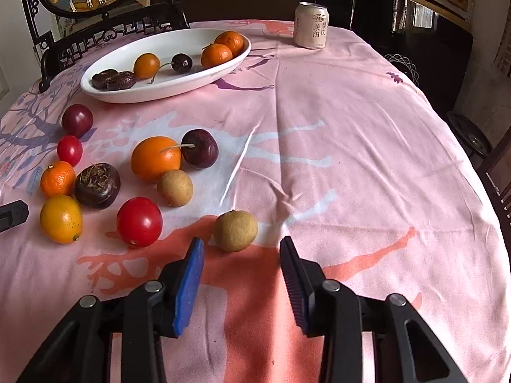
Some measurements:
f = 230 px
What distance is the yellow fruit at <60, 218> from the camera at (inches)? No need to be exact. 5 in
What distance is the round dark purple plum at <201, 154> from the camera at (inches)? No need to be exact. 6 in
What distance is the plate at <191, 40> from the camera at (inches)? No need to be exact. 14 in
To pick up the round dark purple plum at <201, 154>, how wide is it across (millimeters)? 26 mm
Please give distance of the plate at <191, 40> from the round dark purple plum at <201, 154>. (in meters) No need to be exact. 0.32 m
